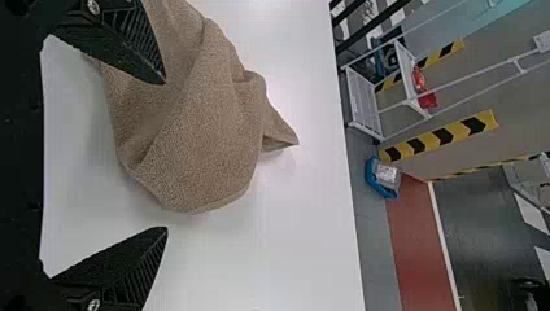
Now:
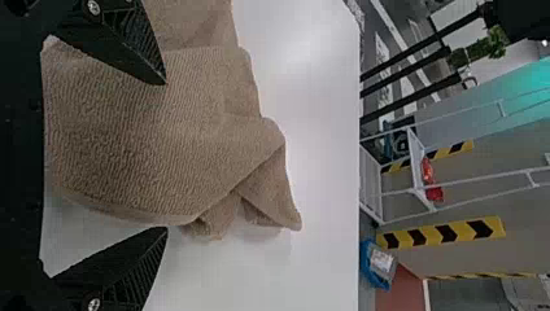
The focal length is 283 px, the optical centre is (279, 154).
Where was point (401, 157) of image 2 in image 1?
[392, 72]
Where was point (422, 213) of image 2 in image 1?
[418, 121]
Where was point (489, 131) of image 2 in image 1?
[478, 25]
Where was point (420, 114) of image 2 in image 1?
[408, 22]
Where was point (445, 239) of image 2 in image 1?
[442, 141]
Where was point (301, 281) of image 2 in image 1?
[307, 186]
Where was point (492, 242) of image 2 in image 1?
[487, 135]
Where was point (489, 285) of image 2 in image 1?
[491, 176]
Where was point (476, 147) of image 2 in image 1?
[466, 45]
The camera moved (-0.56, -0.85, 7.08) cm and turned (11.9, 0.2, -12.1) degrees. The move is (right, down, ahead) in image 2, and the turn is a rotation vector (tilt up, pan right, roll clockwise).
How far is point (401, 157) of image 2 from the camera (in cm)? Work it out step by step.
Match in image 1: (392, 72)
Lens distortion: small
Without the rotation = (392, 72) rotated by (-11.9, -0.2, 12.1) degrees = (396, 157)
Disparity in x = 396 - 401 = -5 px, too small to triangulate
Depth: about 245.2 cm
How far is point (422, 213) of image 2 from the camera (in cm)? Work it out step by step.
Match in image 1: (418, 121)
Lens distortion: small
Without the rotation = (418, 121) rotated by (-11.9, -0.2, 12.1) degrees = (416, 210)
Disparity in x = 416 - 422 = -6 px, too small to triangulate
Depth: about 194.0 cm
